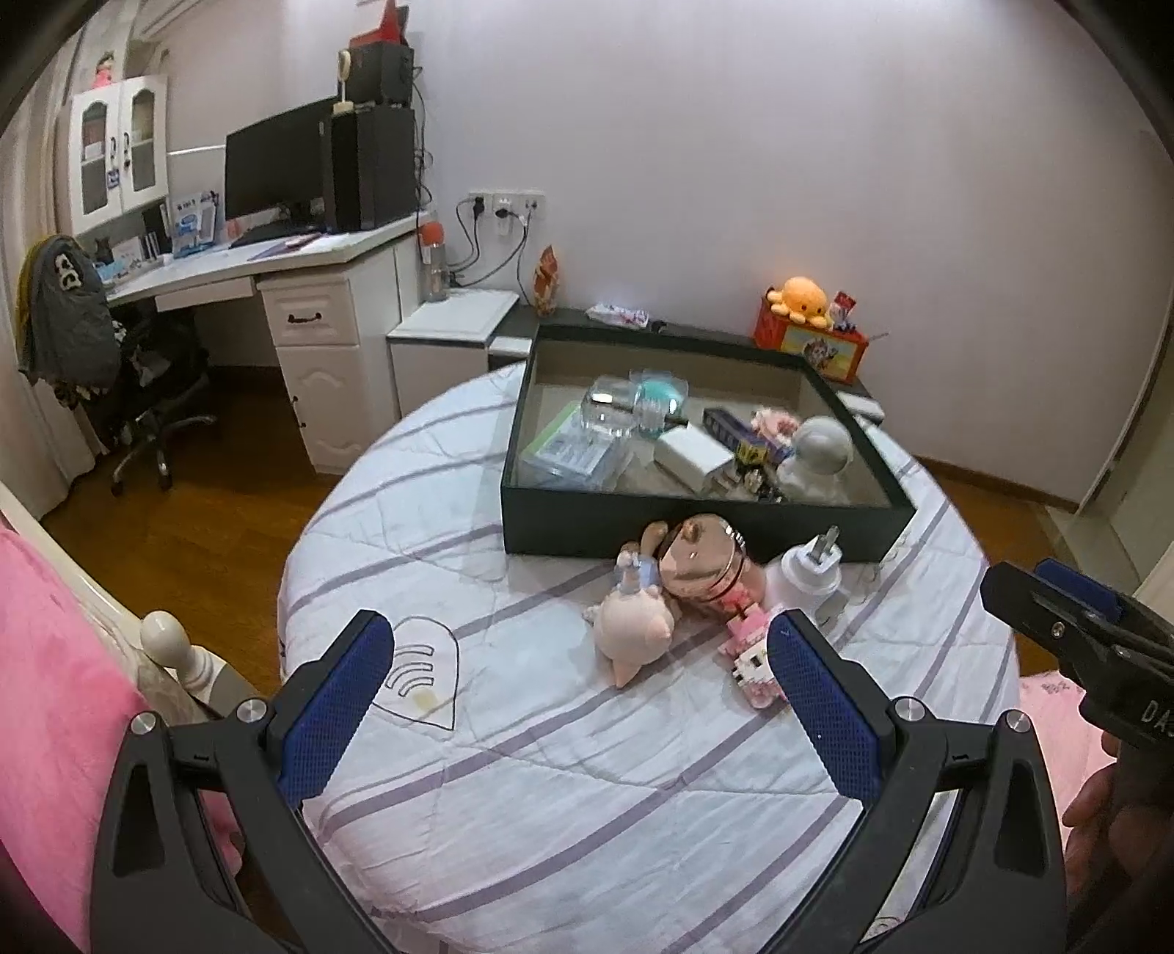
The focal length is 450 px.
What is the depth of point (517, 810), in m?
0.159
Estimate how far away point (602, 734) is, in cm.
19.0
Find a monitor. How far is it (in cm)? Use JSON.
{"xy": [271, 157], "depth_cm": 94.4}
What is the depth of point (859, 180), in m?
0.975
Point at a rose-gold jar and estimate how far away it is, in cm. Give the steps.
Position in the image: (706, 568)
Endpoints: (671, 594), (745, 547)
Size in pixels = √((745 - 671)² + (594 - 547)²) = 88 px
Actual size ≈ 4.4 cm
Depth = focal length · actual size / size in pixels = 450 · 4.4 / 88 = 22.5 cm
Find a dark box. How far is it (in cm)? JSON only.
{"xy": [544, 521], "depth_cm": 25.1}
